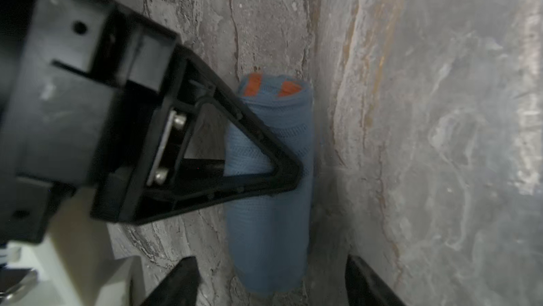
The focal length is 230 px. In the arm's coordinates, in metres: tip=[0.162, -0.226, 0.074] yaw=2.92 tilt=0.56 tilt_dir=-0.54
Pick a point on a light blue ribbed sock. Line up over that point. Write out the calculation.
Light blue ribbed sock: at (269, 232)
Spot straight below the gripper: (304, 224)
Gap right in the picture ≈ -0.013 m
Gap up in the picture ≈ 0.000 m
Picture right, in the arm's axes = (cos(yaw), sin(yaw)) = (cos(2.92), sin(2.92)) = (-0.976, 0.220)
Picture up, in the arm's axes = (-sin(yaw), cos(yaw)) = (-0.220, -0.976)
Move = gap right · picture right + gap up · picture up = -0.013 · (-0.976, 0.220) + 0.000 · (-0.220, -0.976) = (0.013, -0.003) m
Goal = tip + move = (0.162, -0.226) + (0.013, -0.003) = (0.175, -0.229) m
Distance to move = √(0.013² + (-0.003)²) = 0.013 m
Lined up to begin with (within 0.02 m)? 0.013 < 0.02, so yes
